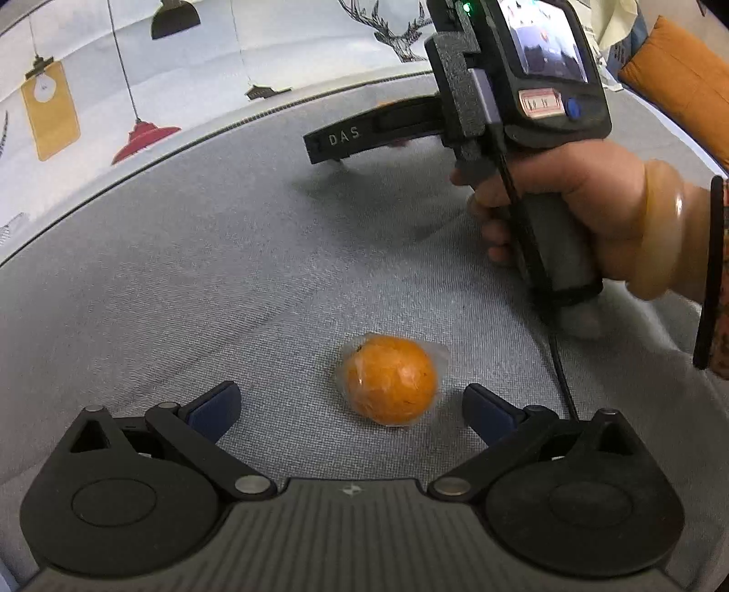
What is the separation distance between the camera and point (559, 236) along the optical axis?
138mm

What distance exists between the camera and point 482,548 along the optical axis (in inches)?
1.66

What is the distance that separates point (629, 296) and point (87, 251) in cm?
37.6

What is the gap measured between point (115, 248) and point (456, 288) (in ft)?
0.722

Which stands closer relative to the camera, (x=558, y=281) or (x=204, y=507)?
(x=204, y=507)

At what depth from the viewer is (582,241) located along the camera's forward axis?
0.450 ft

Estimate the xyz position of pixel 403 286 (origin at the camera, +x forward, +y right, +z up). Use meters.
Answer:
(0.173, 0.025, 0.009)

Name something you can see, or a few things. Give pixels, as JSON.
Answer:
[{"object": "orange cushion", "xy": [684, 96]}]

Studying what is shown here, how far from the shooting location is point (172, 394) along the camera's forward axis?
13.7cm

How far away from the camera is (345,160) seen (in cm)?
23.7

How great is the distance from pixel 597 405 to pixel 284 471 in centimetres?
15.0

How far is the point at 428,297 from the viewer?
0.556 feet

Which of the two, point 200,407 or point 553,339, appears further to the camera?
point 553,339

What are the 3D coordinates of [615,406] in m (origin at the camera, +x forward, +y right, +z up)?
(0.131, 0.134, -0.053)

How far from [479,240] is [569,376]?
0.315 ft

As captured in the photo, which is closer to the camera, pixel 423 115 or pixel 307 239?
pixel 423 115

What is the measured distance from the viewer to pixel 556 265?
0.469ft

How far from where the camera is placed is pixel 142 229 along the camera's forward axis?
19.8cm
